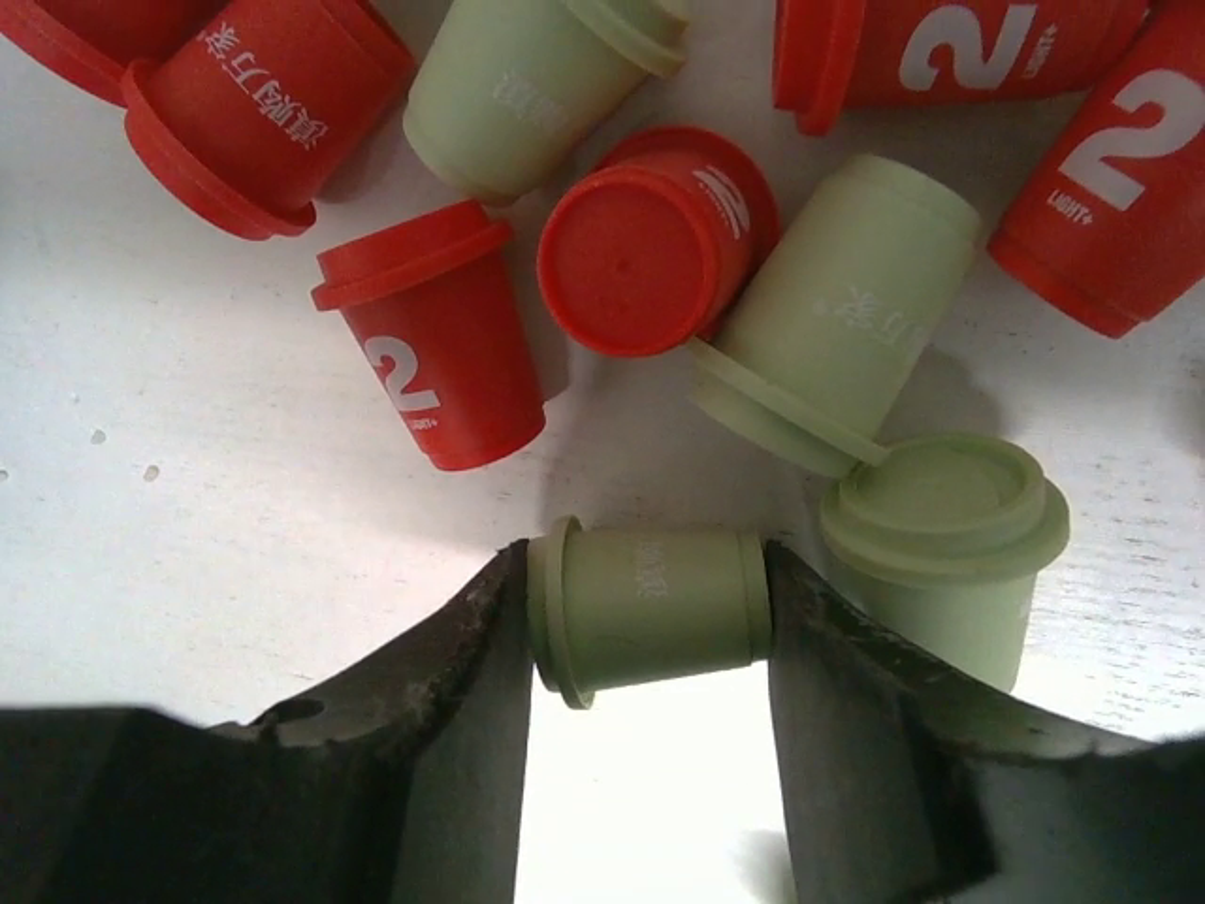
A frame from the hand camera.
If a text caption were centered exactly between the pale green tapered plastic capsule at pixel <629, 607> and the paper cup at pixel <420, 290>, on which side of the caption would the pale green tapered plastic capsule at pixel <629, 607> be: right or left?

right

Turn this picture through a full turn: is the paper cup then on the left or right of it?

left

